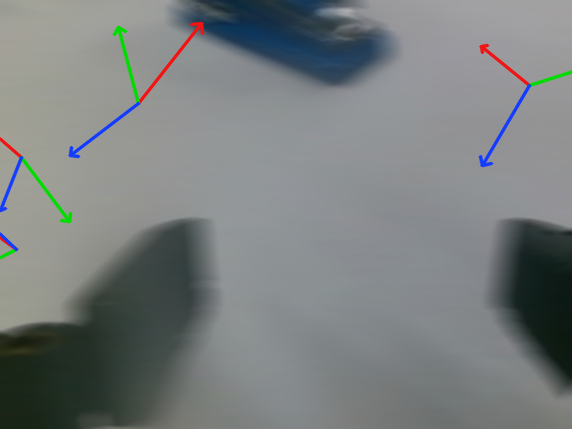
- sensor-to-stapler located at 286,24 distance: 9.0 inches.
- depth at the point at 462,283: 5.5 inches.
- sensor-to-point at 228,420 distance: 4.7 inches.
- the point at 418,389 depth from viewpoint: 4.7 inches.
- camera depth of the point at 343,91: 8.4 inches.
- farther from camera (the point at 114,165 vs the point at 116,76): The point at 116,76.
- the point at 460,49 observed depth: 9.0 inches.
